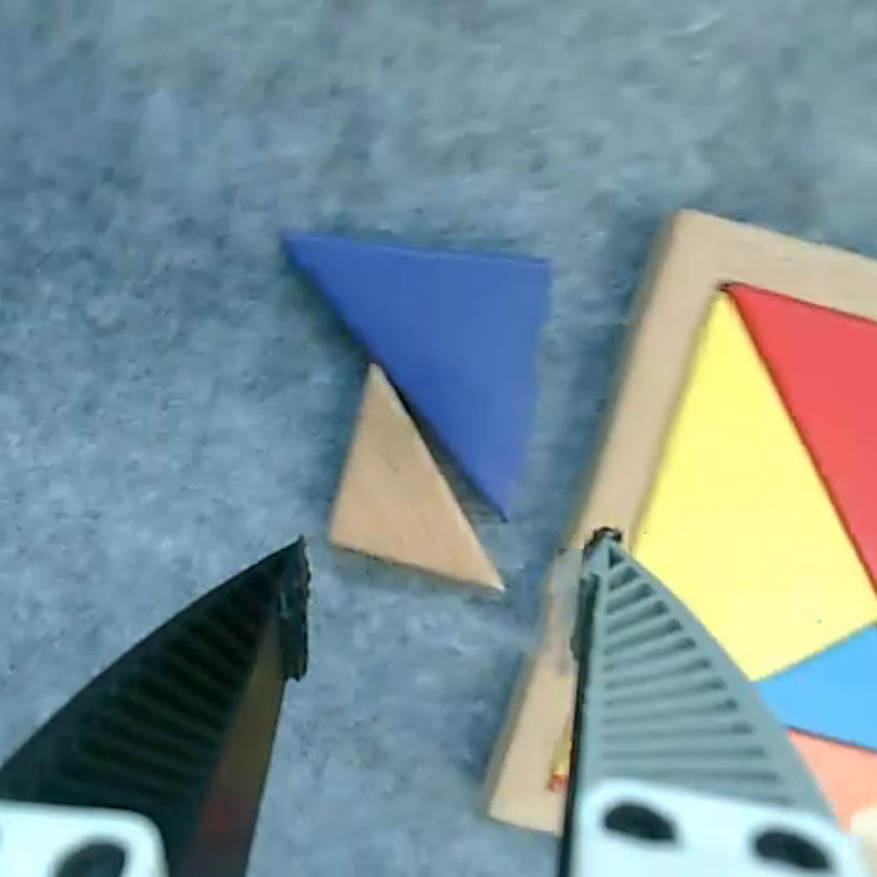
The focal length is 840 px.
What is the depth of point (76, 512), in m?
0.162
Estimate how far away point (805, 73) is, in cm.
14.5
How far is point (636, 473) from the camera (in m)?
0.150
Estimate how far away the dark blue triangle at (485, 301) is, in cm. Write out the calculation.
Physical size ≈ 3.2 cm
Edges: (392, 377), (537, 259)
Apparent size = √((537 - 392)² + (377 - 259)²) = 187 px
Depth = focal length · physical size / apparent size = 840 · 3.2 / 187 = 14.4 cm
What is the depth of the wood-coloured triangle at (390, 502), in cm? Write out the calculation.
Physical size ≈ 2.3 cm
Edges: (331, 535), (441, 474)
Apparent size = √((441 - 331)² + (535 - 474)²) = 126 px
Depth = focal length · physical size / apparent size = 840 · 2.3 / 126 = 15.3 cm
